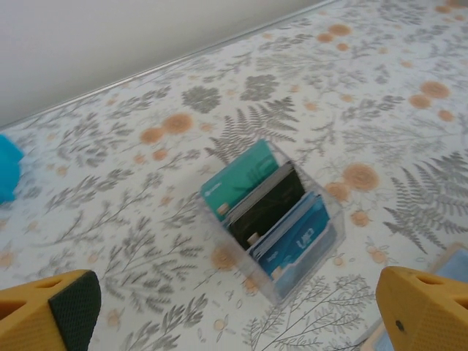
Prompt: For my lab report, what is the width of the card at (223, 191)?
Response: 3 centimeters.

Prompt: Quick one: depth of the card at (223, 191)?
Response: 27 centimeters.

